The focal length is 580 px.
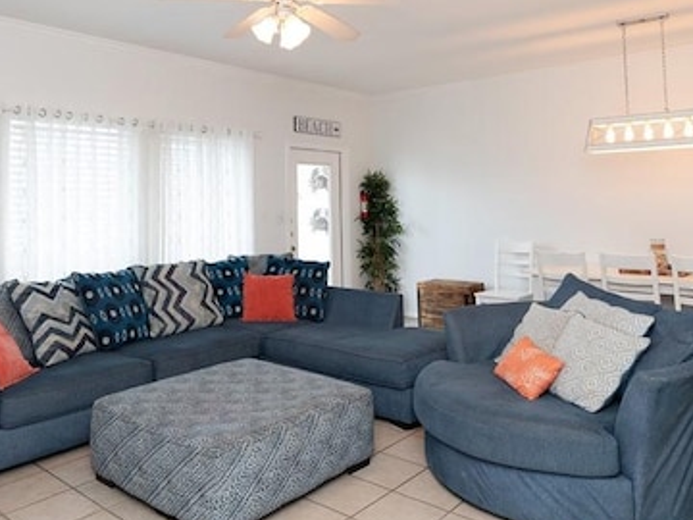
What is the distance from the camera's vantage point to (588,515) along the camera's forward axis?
2.49 m

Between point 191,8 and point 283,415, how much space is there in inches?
102

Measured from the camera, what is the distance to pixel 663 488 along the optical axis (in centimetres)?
251

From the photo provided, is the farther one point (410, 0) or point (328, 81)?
point (328, 81)

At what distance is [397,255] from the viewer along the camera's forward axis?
690 centimetres

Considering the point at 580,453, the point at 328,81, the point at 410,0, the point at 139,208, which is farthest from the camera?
the point at 328,81

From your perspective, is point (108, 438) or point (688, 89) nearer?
point (108, 438)

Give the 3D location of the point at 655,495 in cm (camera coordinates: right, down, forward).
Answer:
(125, 95, 249)

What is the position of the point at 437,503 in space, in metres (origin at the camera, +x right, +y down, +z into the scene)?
(0.42, 1.12, 2.82)

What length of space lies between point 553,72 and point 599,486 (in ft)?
14.0

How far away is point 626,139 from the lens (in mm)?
4492

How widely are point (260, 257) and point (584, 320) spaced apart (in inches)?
112

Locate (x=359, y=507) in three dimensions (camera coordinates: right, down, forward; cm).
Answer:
(5, 113, 278)

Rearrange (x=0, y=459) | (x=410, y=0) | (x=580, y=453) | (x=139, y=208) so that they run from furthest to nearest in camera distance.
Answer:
(x=139, y=208) > (x=410, y=0) > (x=0, y=459) > (x=580, y=453)

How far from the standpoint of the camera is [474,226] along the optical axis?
6.28 meters

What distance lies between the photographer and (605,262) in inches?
178

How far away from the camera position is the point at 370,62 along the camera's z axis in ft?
17.0

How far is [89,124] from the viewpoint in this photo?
4.24 metres

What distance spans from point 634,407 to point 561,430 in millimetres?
299

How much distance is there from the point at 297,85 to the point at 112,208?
2.49 meters

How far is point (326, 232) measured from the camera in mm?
6556

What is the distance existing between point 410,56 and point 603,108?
6.13 ft

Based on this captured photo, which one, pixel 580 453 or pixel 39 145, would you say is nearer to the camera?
pixel 580 453
